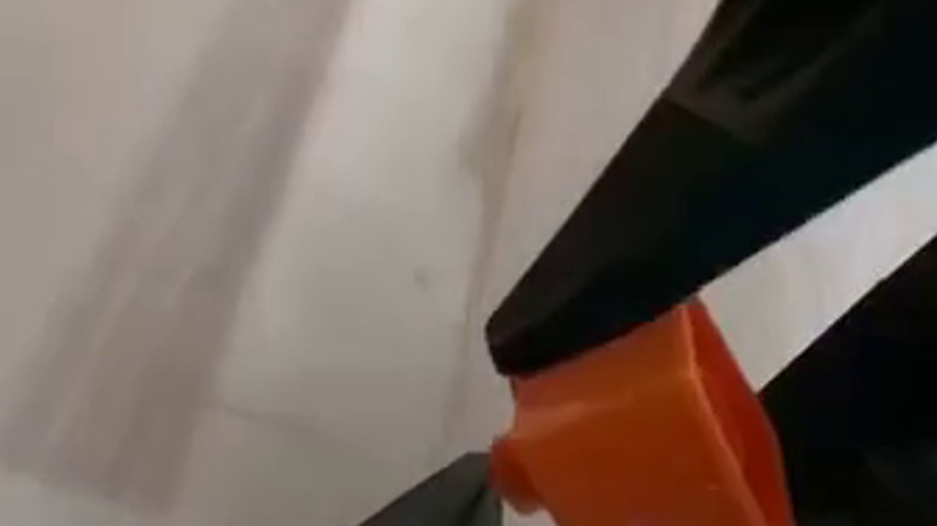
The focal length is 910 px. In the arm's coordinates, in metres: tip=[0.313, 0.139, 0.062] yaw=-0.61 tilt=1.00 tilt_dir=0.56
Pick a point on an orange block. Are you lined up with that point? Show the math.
Orange block: pixel (641, 451)
Where the gripper would land, going straight down: (674, 481)
Gap right in the picture ~ -0.015 m
Gap up in the picture ~ -0.004 m
Picture right, in the arm's axes = (cos(yaw), sin(yaw)) = (cos(-0.61), sin(-0.61)) = (0.820, -0.573)
Picture up, in the arm's axes = (-sin(yaw), cos(yaw)) = (0.573, 0.820)
Move = gap right * picture right + gap up * picture up = -0.015 * (0.820, -0.573) + (-0.004) * (0.573, 0.820) = (-0.015, 0.005) m
New position = tip + move = (0.313, 0.139) + (-0.015, 0.005) = (0.298, 0.144) m
Distance to move = sqrt((-0.015)**2 + 0.005**2) = 0.016 m
Lined up (within 0.02 m)? 0.016 < 0.02, so yes
